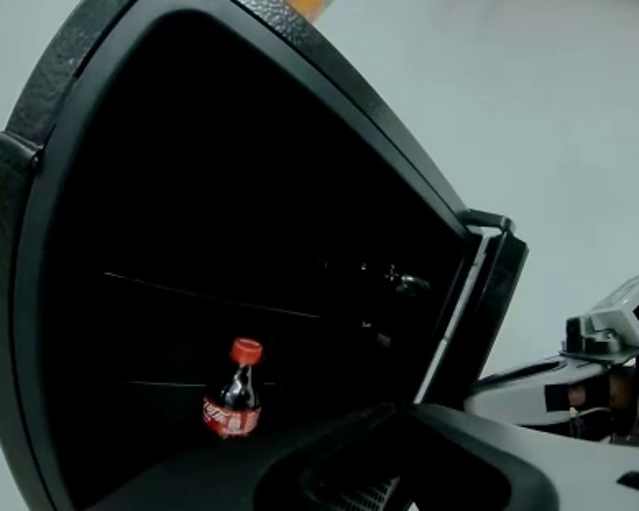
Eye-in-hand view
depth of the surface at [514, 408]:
112mm.
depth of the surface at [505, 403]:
116mm.
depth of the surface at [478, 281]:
233mm.
